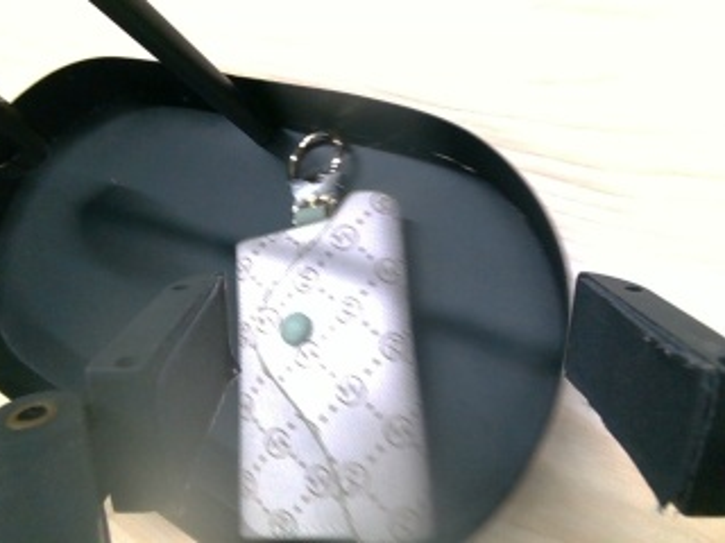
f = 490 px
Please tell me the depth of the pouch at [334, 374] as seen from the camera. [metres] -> ~0.149 m
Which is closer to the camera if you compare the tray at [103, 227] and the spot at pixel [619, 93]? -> the spot at pixel [619, 93]
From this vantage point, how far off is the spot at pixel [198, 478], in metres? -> ~0.181 m
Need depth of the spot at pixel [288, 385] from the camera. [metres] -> ~0.153 m
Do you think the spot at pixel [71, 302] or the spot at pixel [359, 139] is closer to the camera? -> the spot at pixel [359, 139]
